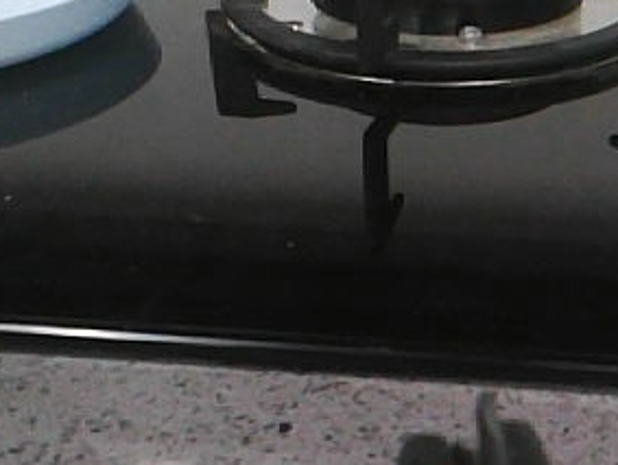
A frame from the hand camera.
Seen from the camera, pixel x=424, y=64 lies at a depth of 35.8 cm.
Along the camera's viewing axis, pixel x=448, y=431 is 22.0 cm out.
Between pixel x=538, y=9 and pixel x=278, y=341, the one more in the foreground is pixel x=278, y=341.
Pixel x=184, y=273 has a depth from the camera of 26.9 cm.
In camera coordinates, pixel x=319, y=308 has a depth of 25.2 cm.
